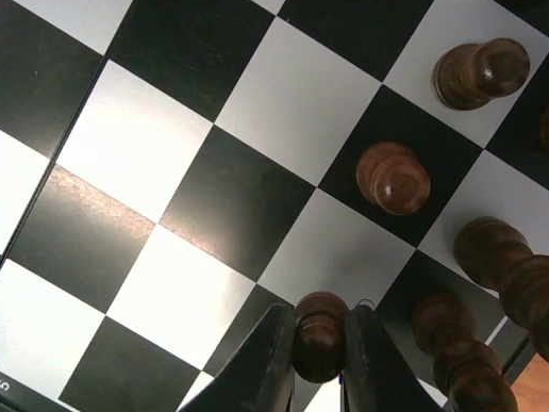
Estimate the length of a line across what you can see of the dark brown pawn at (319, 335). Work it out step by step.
Physical size ≈ 2.0 cm
Endpoints: (317, 382), (322, 293)
Size in the image = √((322 − 317)² + (382 − 293)²) = 89 px
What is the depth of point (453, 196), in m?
0.110
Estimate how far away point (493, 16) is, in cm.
10.3
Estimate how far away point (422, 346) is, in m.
0.107
